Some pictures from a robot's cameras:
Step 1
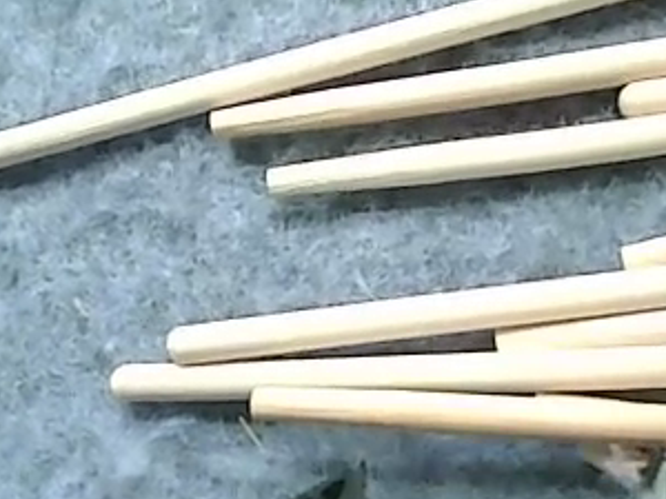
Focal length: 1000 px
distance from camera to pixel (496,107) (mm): 148
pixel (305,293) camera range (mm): 151
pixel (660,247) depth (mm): 133
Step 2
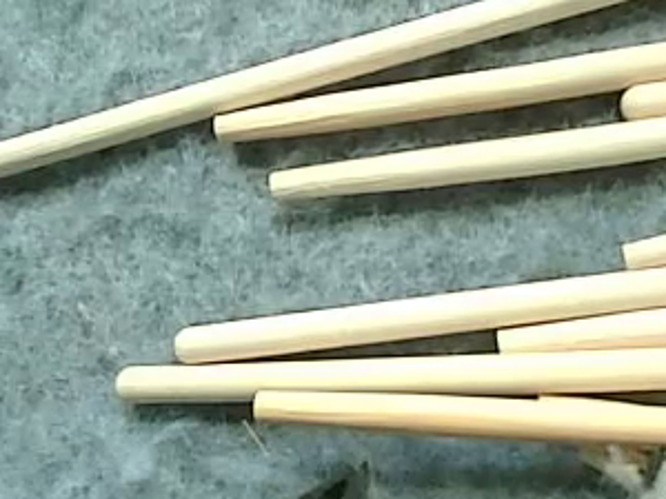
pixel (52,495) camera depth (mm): 156
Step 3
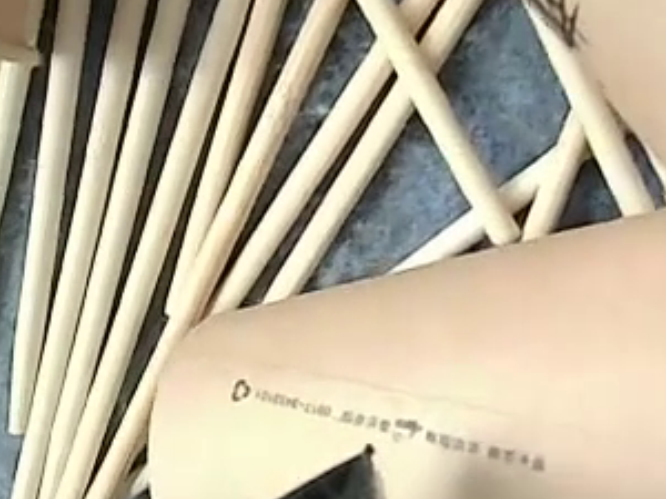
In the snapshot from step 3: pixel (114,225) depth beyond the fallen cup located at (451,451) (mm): 72
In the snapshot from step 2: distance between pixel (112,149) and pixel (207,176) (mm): 18
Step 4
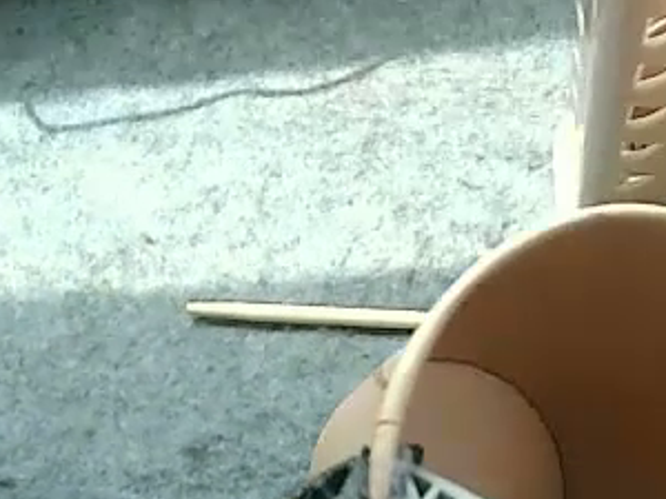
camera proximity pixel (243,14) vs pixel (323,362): pixel (323,362)
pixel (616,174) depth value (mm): 263
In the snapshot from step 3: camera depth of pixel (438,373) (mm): 138
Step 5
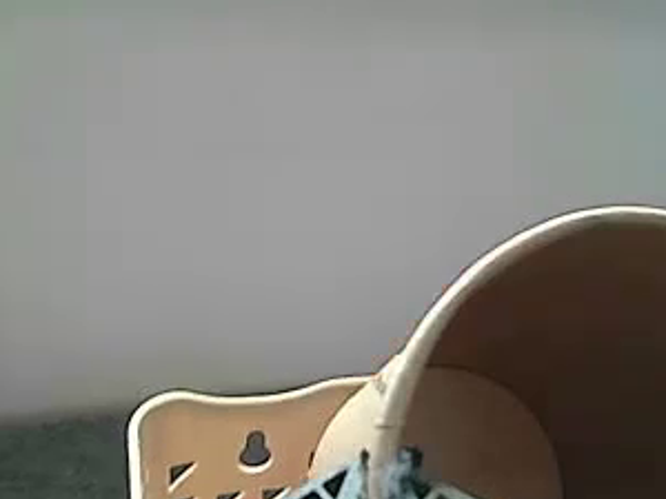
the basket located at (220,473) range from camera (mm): 331
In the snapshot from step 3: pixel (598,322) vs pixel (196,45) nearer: pixel (598,322)
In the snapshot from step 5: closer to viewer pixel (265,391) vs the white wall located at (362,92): white wall located at (362,92)
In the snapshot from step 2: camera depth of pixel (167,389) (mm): 150
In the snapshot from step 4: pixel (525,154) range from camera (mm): 348
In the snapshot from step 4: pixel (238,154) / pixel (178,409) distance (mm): 97
